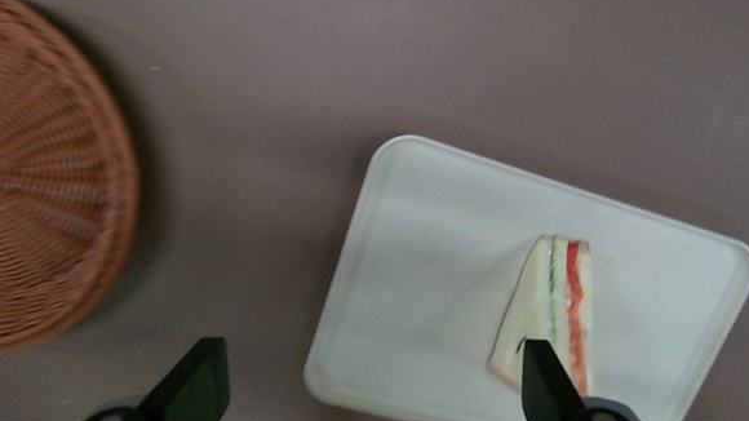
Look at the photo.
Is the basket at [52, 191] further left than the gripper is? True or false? true
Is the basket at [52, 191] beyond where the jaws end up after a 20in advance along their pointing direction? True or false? false
